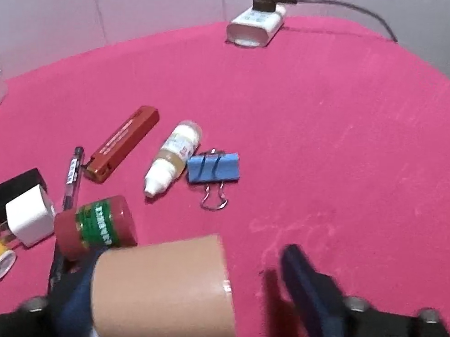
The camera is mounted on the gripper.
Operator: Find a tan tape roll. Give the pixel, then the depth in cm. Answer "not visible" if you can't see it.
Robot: <166, 301>, 8 centimeters
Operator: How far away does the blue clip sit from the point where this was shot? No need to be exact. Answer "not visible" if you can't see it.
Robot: 17 centimeters.
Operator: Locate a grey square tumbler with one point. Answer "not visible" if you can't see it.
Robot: not visible
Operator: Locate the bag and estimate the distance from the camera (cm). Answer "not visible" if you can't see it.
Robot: not visible
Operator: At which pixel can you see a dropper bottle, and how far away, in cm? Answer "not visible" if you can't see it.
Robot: <173, 156>, 18 centimeters
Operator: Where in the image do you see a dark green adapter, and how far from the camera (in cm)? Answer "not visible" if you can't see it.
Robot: not visible
